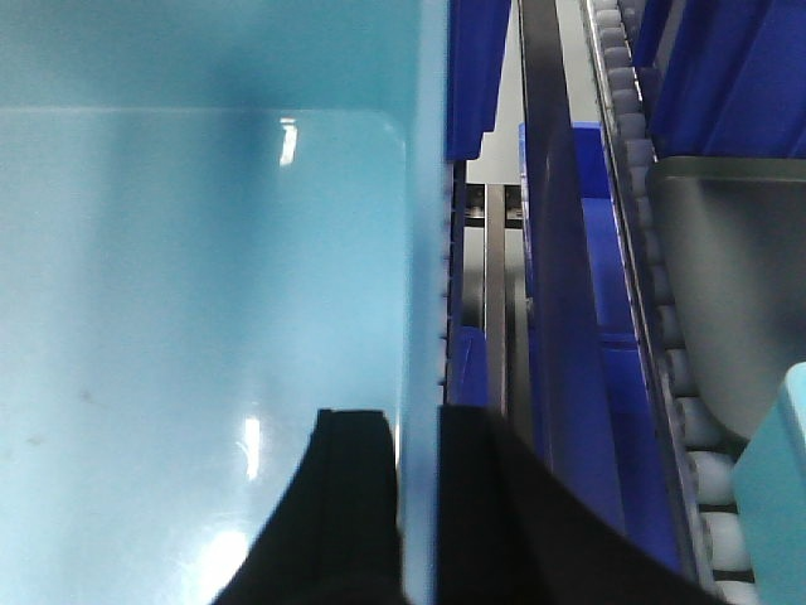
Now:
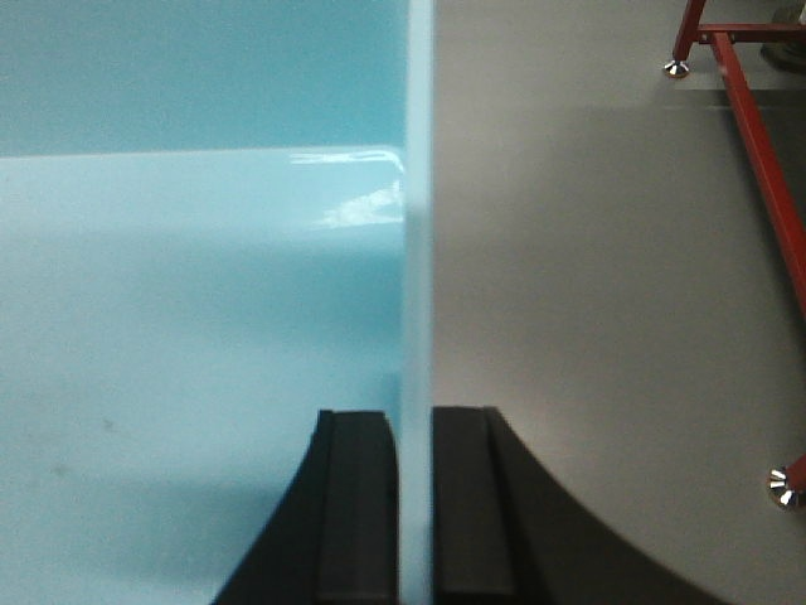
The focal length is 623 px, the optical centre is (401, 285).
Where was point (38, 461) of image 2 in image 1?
out of view
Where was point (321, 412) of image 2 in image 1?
on the gripper
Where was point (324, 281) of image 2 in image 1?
[226, 348]
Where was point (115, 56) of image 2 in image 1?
out of view
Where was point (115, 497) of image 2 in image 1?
out of view
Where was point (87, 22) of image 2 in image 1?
out of view
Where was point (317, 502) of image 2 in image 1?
on the gripper
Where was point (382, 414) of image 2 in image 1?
on the gripper
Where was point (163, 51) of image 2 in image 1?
out of view
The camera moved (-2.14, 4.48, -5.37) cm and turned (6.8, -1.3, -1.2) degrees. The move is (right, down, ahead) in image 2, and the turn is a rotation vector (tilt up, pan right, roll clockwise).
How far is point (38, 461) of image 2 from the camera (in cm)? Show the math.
Match in image 1: out of view, so can't triangulate
Estimated depth ~ 23.1 cm
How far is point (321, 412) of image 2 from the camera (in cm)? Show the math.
Match in image 1: it moves with the camera, so can't triangulate
Estimated depth ~ 11.8 cm
